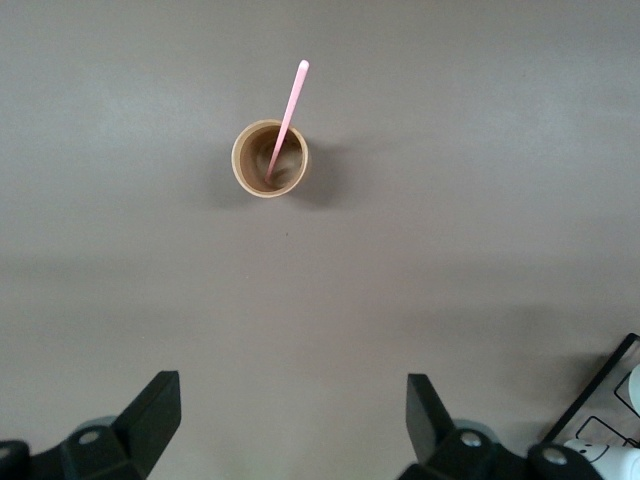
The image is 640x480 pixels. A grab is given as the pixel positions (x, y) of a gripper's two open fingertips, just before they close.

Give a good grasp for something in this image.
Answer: [[260, 113], [309, 182]]

